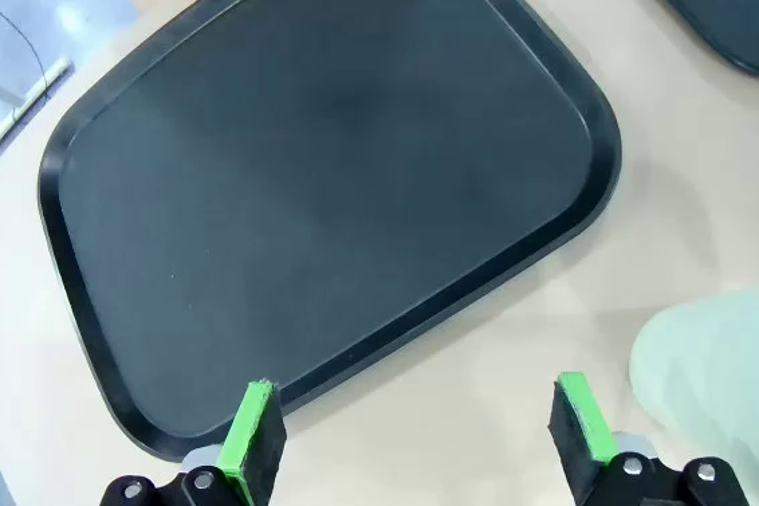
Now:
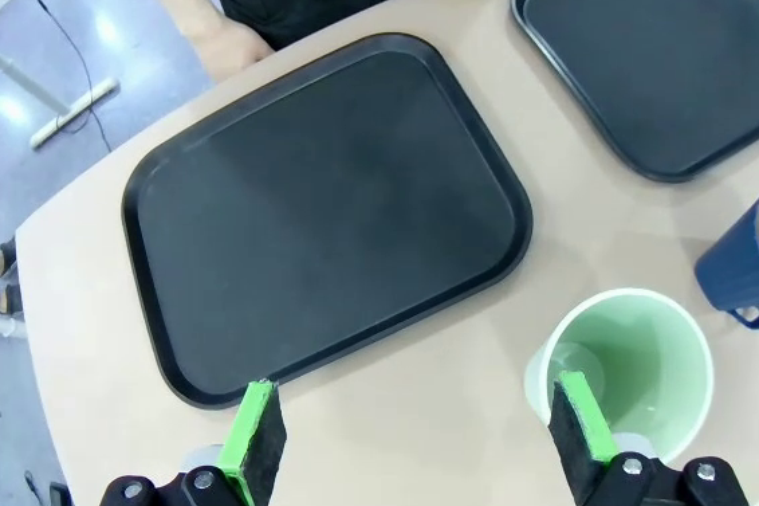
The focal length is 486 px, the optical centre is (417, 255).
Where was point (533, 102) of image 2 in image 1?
out of view
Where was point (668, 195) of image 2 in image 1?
out of view
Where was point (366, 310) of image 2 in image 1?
[387, 294]
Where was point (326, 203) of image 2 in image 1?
[306, 140]
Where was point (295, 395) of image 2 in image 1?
[299, 429]
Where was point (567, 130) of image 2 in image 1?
[635, 12]
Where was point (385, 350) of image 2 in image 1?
[423, 351]
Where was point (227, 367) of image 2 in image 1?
[197, 400]
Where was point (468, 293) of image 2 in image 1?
[542, 251]
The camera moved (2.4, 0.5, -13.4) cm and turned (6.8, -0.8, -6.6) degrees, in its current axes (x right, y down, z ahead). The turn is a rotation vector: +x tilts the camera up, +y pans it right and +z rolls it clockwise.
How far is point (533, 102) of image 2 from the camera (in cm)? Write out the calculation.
Match in image 1: out of view, so can't triangulate
Depth by eye ≈ 41.8 cm
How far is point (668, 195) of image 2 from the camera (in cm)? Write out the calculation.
Match in image 1: out of view, so can't triangulate
Depth by eye ≈ 38.4 cm
